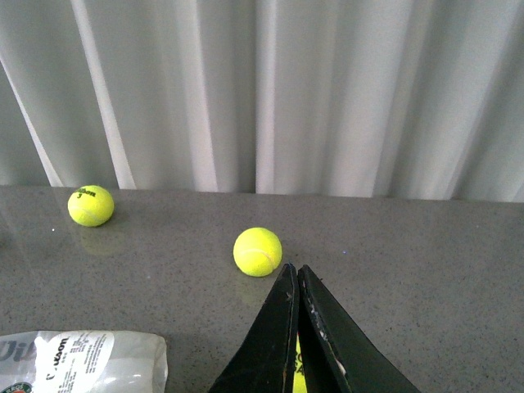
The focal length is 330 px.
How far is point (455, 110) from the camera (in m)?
0.553
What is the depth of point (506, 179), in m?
0.629
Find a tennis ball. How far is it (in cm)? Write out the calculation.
Location: (256, 251)
Endpoints: (232, 252), (282, 252)
Span in pixels = 282 − 232 = 50 px
Actual span ≈ 6.7 cm
Distance = focal length × actual span / span in pixels = 330 × 6.7 / 50 = 44.2 cm
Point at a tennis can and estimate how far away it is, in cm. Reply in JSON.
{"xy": [79, 360], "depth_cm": 26.2}
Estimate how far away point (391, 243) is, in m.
0.528
